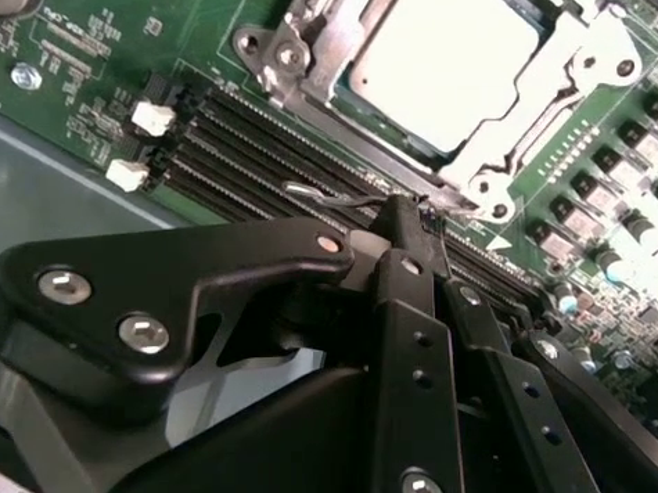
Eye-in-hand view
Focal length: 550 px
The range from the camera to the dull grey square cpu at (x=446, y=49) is 0.150 m.
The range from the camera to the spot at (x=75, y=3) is 0.161 m.
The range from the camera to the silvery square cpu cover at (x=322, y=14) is 0.151 m.
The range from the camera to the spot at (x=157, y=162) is 0.170 m.
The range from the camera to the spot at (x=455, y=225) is 0.185 m.
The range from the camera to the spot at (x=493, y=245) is 0.187 m.
